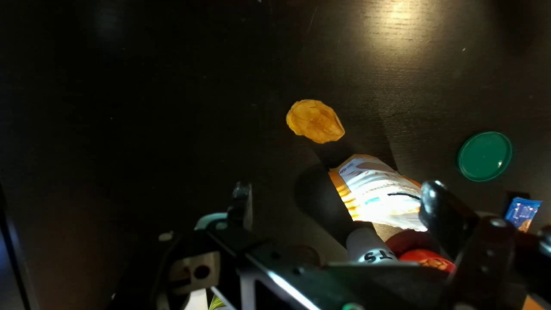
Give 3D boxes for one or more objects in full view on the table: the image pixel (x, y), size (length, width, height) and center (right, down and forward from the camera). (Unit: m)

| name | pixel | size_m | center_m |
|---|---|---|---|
| crumpled paper wrapper | [313, 119] | [0.089, 0.056, 0.018] | [0.063, -0.052, 0.485] |

